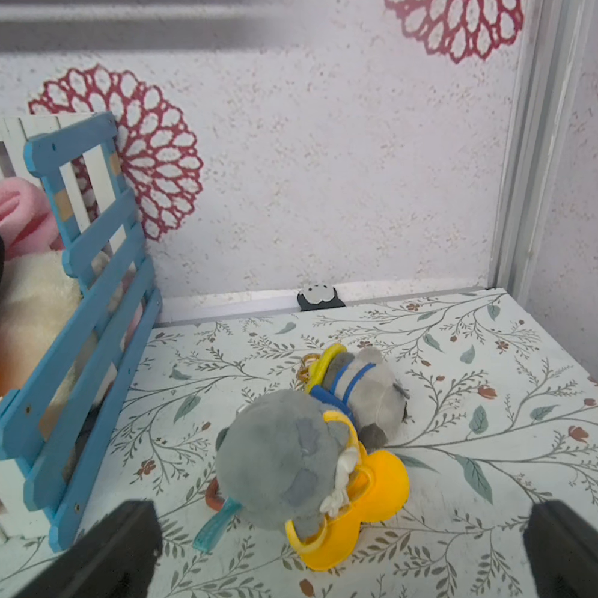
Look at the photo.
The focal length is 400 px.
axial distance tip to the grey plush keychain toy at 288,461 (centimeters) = 10.2
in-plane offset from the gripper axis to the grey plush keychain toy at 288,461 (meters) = left by 0.031, down by 0.091
